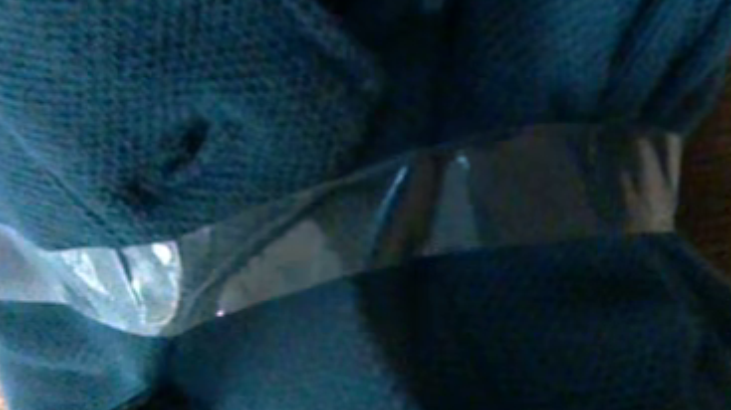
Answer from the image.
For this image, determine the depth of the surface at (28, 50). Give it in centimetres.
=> Somewhere near 7.5 cm.
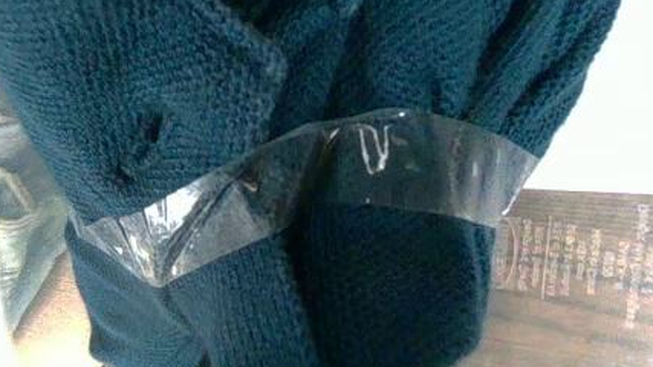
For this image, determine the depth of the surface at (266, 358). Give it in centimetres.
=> Somewhere near 7.3 cm.
